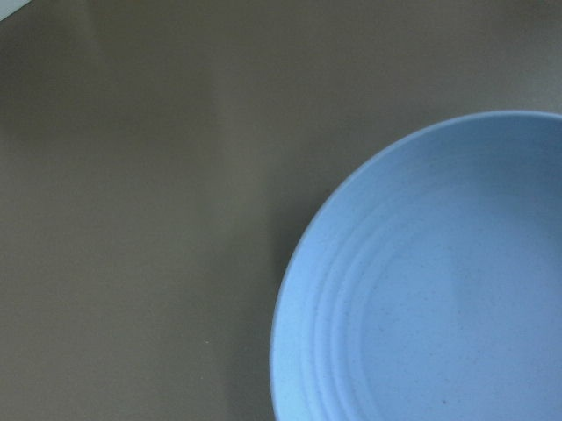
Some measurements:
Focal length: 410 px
Compute the depth of the point at x=144, y=291 in camera coordinates. Answer in cm. Format: JSON
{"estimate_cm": 20.9}
Give the depth of the point at x=55, y=146 relative to the camera. Answer in cm. Format: JSON
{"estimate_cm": 21.2}
how far apart the point at x=55, y=146 and the point at x=450, y=254
Answer in cm. Format: JSON
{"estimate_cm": 21.1}
From this vantage point, how far off is the point at x=357, y=107 in cm? Format: JSON
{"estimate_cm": 21.5}
Give me the range from the camera to the point at x=275, y=278. Answer in cm. Format: JSON
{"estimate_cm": 21.0}
Find the depth of the point at x=25, y=113. Answer in cm. Format: JSON
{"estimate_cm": 21.3}
